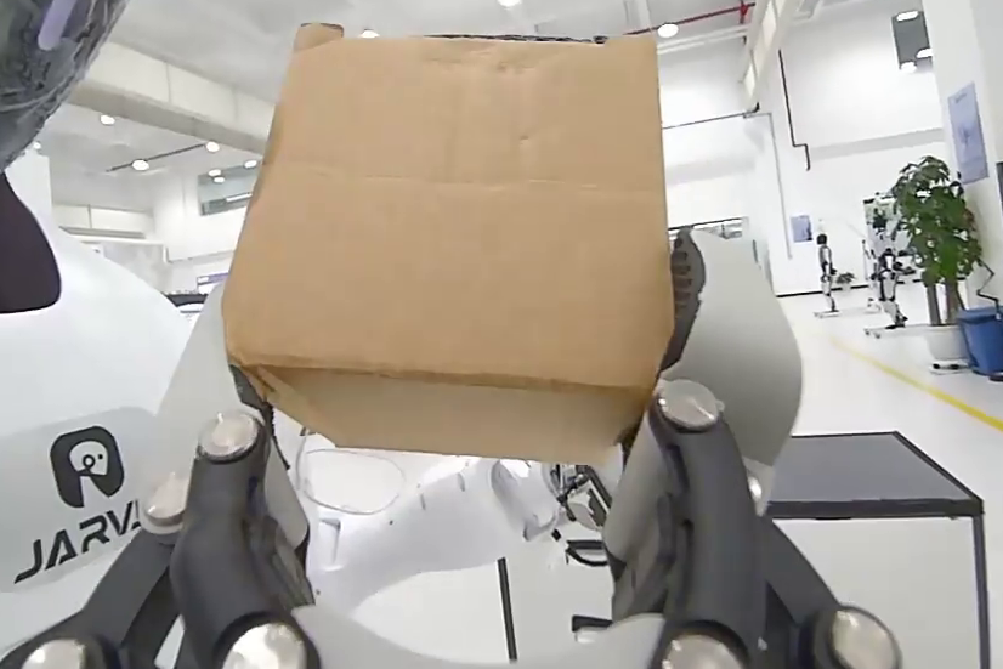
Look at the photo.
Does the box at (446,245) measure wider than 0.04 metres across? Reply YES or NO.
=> YES
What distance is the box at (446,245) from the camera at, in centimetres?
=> 11 centimetres
